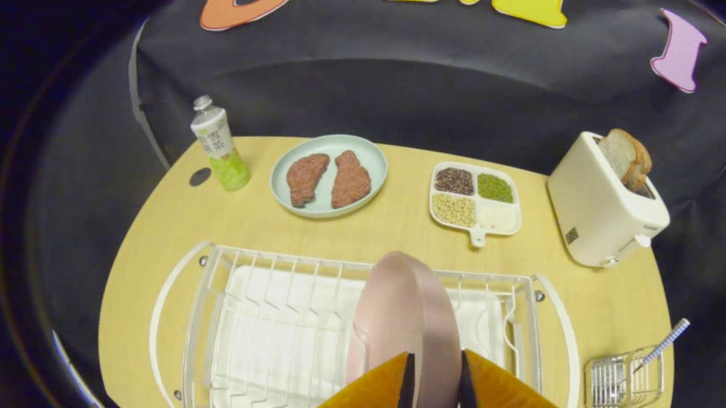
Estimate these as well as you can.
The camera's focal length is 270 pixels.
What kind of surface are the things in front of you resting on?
They are on a light wood-coloured table.
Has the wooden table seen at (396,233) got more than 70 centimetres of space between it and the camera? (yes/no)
No.
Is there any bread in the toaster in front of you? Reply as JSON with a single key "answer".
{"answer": "yes"}
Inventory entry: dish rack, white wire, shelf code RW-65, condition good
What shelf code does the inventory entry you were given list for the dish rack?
The shelf code listed for the dish rack is RW-65.
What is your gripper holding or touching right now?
a pink plate or dish
